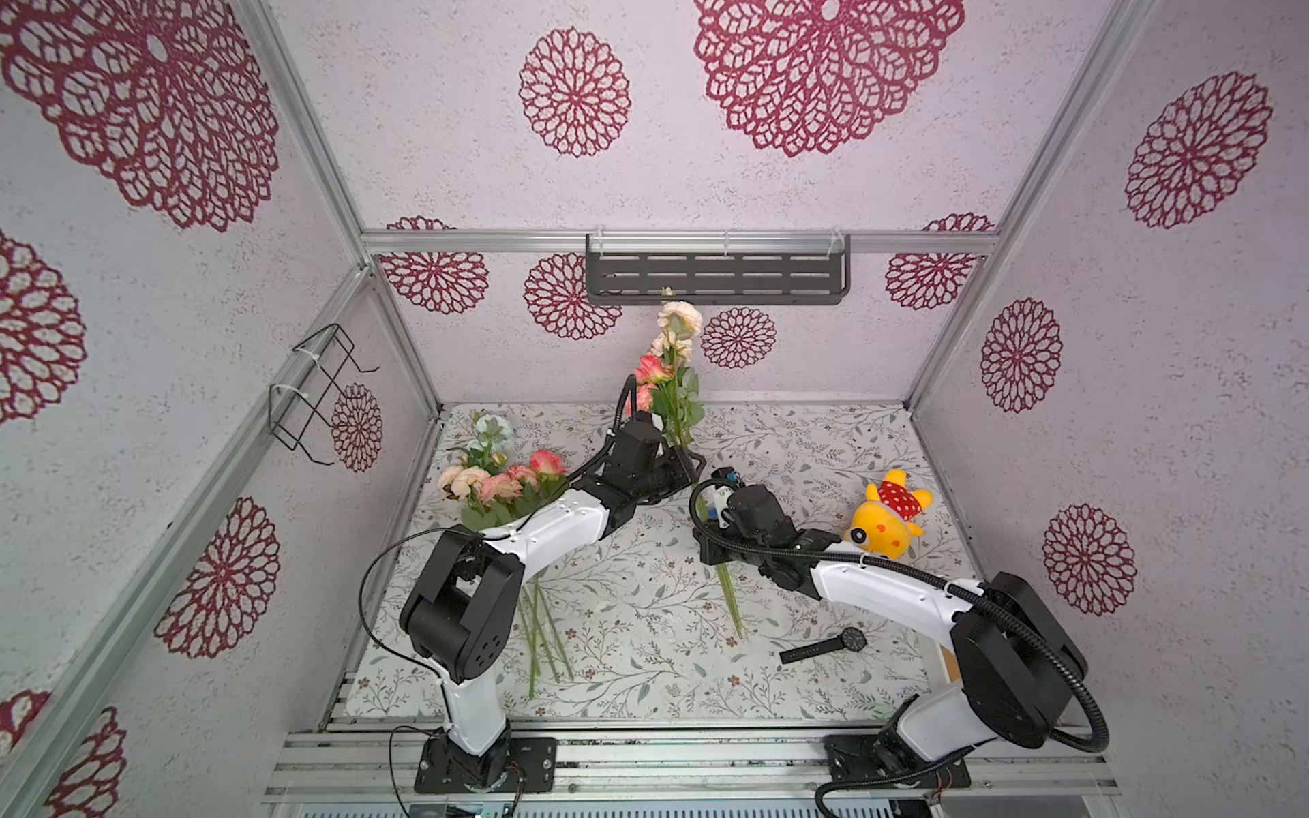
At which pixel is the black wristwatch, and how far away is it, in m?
(853, 639), 0.873 m
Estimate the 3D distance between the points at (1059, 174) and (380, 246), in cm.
118.0
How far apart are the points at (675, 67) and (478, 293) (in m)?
0.548
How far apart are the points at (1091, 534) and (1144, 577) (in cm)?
9.7
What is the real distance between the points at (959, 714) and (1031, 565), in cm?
51.2
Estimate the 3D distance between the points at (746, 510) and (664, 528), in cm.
36.2
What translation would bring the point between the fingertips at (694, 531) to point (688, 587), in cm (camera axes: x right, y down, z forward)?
-0.7, 11.3, 5.3
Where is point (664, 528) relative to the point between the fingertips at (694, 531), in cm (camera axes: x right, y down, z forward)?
-4.9, 1.6, 13.9
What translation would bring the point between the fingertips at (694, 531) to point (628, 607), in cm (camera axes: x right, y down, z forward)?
-11.6, 14.2, 3.4
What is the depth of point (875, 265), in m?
1.004
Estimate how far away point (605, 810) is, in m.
0.722
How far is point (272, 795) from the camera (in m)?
0.746
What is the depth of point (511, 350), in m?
1.158
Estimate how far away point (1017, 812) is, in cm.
72.4
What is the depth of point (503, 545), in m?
0.519
